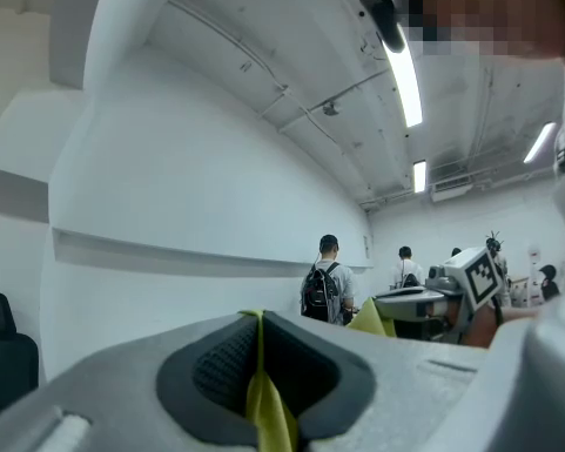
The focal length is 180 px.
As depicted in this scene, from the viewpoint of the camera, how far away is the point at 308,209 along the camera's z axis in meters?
2.179

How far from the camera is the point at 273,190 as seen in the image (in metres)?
1.714

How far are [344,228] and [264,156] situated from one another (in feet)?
6.575

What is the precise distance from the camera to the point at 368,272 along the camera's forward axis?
13.462 feet

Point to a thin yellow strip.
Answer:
(268, 424)

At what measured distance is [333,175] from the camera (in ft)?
10.344

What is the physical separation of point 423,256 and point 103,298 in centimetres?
539.2

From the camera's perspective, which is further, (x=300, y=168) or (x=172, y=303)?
(x=300, y=168)

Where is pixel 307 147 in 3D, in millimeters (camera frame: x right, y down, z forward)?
(370, -1132, 2448)

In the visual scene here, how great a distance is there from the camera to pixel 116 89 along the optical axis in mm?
666

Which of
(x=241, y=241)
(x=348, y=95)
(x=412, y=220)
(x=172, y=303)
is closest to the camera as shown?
(x=172, y=303)

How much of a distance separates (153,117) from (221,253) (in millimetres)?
1025

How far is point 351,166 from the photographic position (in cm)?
267.0

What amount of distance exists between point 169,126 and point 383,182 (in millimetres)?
4094

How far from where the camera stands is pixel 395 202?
4371mm

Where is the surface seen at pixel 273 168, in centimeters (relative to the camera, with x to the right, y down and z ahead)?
(-9.1, -59.9, 179.0)

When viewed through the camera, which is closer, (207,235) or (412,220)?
(207,235)

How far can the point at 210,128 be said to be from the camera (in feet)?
4.090
